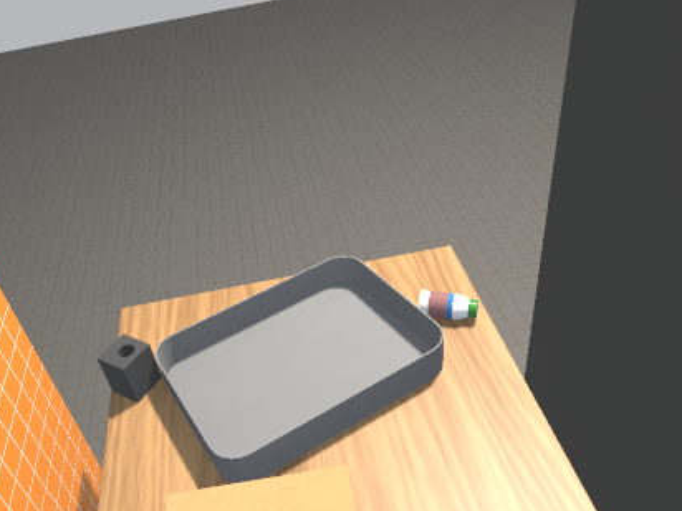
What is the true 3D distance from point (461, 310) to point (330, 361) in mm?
227
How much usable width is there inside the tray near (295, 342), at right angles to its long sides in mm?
278
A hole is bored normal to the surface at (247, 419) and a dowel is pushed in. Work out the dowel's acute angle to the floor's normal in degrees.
0
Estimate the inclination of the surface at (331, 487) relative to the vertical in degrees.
90
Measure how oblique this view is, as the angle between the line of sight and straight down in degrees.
53
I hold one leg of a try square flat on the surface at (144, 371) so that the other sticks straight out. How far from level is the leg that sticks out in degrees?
0
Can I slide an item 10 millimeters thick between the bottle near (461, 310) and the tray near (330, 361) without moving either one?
Yes
